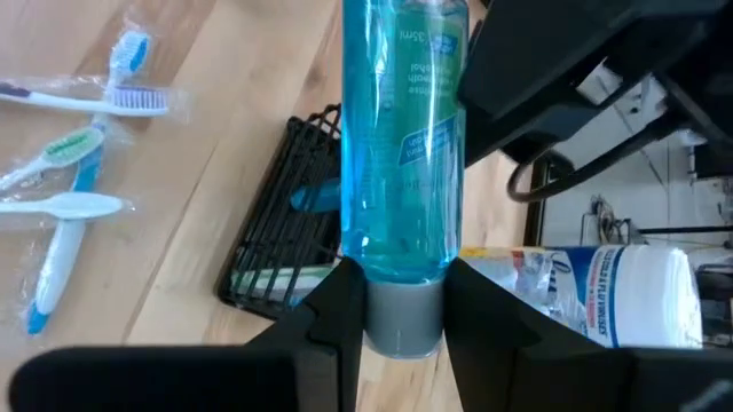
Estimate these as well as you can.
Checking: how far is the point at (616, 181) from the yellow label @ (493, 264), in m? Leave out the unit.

3.937

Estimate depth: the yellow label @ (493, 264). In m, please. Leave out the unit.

0.355

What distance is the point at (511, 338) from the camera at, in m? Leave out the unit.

0.062

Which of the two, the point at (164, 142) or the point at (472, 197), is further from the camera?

point at (472, 197)

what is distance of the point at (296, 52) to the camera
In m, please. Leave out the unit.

0.323

